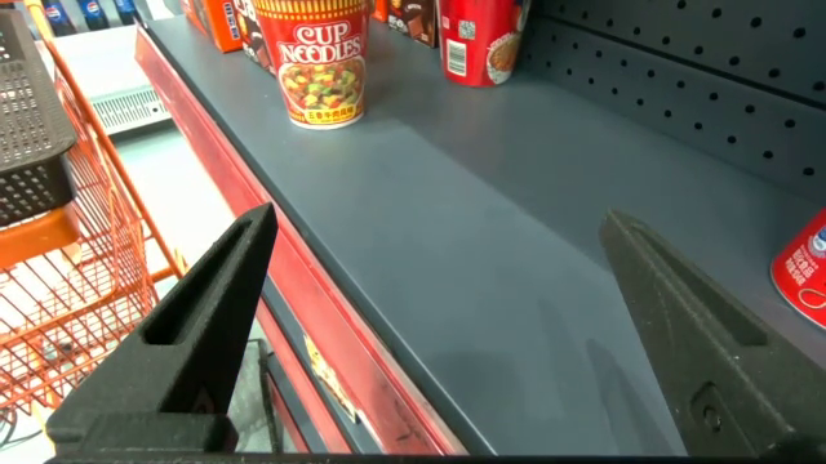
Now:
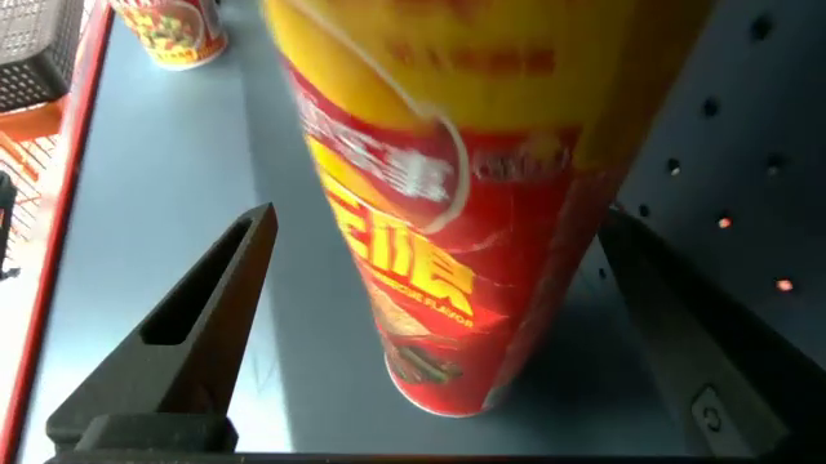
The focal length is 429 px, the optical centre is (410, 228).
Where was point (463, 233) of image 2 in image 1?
out of view
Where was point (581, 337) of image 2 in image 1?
out of view
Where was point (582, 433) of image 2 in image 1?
out of view
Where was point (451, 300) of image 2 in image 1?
out of view
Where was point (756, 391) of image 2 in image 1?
on the gripper
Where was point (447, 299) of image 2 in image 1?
out of view
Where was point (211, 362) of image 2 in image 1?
on the gripper
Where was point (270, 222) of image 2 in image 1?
on the gripper
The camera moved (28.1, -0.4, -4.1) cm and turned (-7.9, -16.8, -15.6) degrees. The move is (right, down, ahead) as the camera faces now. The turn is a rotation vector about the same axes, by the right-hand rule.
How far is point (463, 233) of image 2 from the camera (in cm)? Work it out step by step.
Same point in image 1: out of view, so can't triangulate
Depth ≈ 7.5 cm
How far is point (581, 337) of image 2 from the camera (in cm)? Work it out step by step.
Same point in image 1: out of view, so can't triangulate
Depth ≈ 23.1 cm
